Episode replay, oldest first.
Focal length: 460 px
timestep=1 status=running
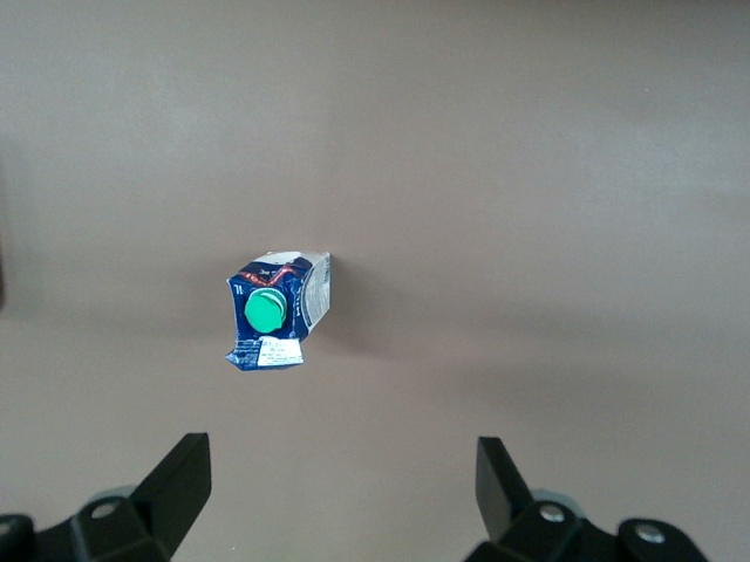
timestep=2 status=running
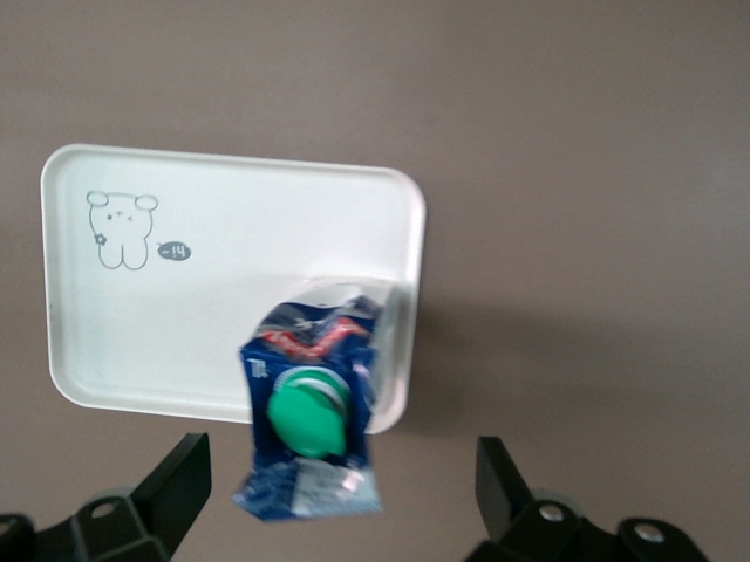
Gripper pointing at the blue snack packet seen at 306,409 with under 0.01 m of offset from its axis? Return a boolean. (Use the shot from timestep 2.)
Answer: false
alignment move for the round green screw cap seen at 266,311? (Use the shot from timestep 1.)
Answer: 0.074 m left, 0.015 m up
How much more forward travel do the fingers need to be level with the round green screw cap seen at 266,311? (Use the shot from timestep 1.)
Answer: 0.192 m
